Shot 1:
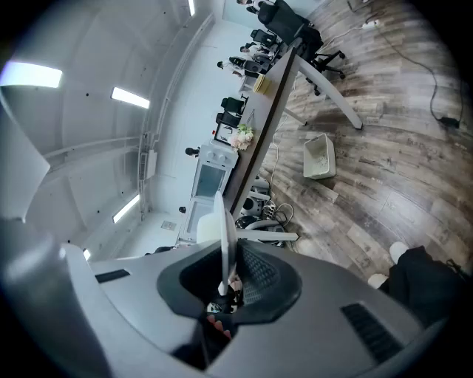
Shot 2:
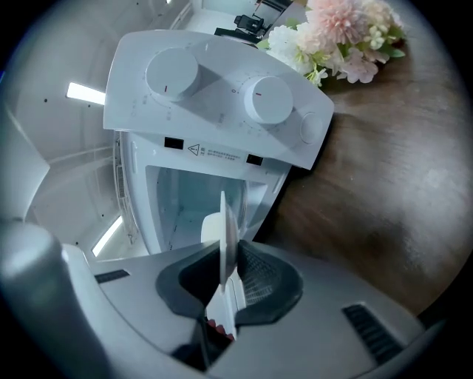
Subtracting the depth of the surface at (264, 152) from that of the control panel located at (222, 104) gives -0.03 m.
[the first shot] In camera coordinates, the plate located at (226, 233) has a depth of 0.09 m.
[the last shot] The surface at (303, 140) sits 0.11 m from the camera.
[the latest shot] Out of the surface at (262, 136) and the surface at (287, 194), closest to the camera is the surface at (262, 136).
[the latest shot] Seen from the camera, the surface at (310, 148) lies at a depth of 0.12 m.
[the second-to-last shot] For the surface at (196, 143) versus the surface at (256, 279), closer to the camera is the surface at (256, 279).
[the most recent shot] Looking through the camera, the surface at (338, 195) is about 0.11 m away.
